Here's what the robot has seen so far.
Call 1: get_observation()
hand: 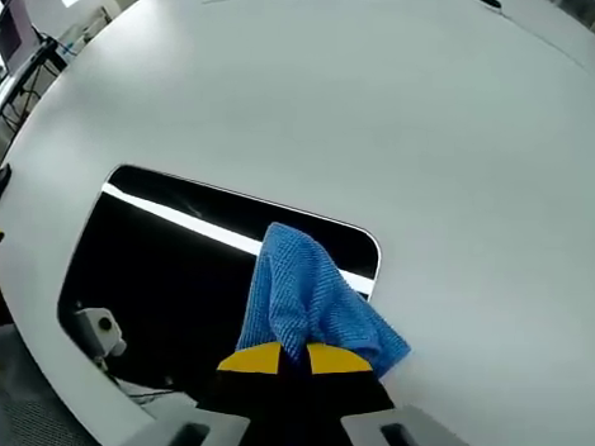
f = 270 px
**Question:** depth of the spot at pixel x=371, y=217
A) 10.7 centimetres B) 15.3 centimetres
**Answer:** B

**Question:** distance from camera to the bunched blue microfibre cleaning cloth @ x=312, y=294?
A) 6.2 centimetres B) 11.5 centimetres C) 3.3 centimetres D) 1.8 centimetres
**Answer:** B

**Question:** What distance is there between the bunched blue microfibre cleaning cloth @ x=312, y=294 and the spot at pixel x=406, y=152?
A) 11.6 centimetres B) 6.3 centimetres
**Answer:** A

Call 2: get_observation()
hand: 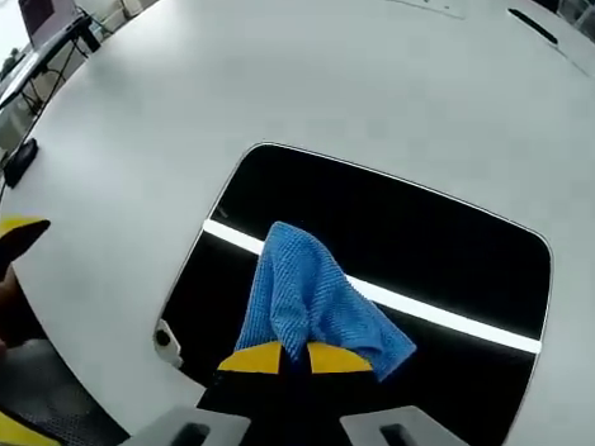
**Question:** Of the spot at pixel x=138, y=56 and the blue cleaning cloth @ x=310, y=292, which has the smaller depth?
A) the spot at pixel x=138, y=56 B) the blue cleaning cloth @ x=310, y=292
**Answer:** B

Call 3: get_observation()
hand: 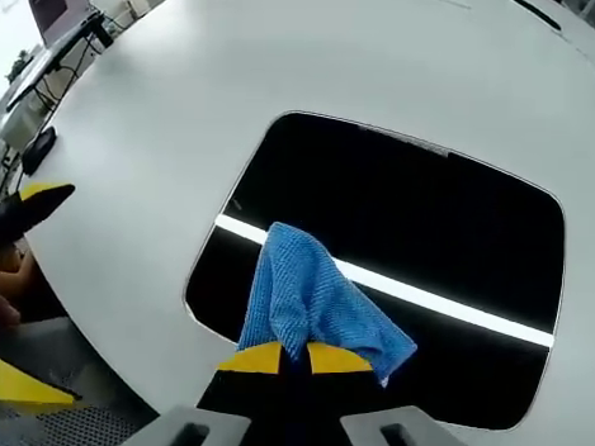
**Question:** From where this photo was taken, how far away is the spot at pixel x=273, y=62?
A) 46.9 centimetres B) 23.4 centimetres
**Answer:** B

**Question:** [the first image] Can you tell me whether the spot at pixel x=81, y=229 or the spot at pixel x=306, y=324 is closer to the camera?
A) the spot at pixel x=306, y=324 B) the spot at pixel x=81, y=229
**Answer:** A

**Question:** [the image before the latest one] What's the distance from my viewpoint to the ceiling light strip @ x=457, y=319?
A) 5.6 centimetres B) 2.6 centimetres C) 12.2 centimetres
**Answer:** C

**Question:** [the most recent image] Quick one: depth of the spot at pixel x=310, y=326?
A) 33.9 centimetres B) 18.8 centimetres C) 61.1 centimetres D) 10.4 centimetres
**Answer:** D

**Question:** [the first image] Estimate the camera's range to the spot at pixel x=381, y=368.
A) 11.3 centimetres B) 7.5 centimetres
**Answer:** A

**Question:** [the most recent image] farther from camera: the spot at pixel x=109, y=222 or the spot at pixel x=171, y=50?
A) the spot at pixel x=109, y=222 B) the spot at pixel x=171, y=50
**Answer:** B

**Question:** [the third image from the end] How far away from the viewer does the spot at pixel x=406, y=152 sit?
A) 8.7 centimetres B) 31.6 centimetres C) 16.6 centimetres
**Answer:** C

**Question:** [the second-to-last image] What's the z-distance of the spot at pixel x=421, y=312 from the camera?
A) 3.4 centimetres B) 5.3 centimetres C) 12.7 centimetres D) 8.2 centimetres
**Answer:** C

